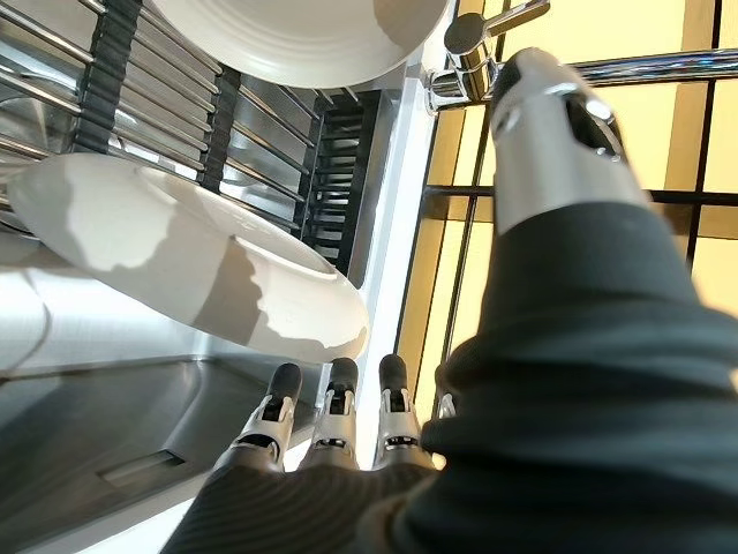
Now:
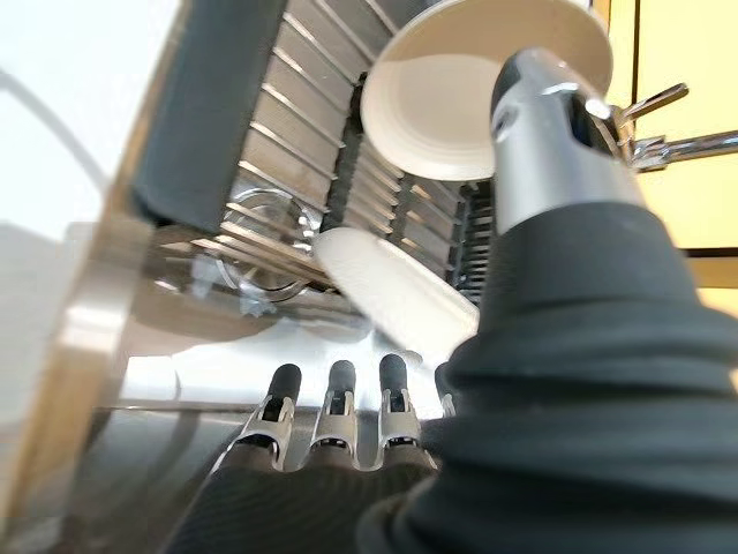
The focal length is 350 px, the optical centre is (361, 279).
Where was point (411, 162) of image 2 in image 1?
[234, 53]
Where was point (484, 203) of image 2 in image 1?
[346, 122]
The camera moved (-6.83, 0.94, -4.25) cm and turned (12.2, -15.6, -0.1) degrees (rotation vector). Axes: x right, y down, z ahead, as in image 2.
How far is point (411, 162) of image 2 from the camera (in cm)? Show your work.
Match in image 1: (234, 53)
Lens distortion: small
Without the rotation = (234, 53) rotated by (-12.2, 15.6, 0.1) degrees = (342, 156)
Disparity in x = 342 - 411 = -69 px
Pixels from centre = 342 - 361 = -19 px
Depth = (focal length × move right - pixels from centre × move ahead) / disparity = (350 × (-6.83) - (-19) × (-4.25)) / (-69) = (-2390.5 - 80.75) / (-69) = -2471.25 / (-69) = 35.8 cm
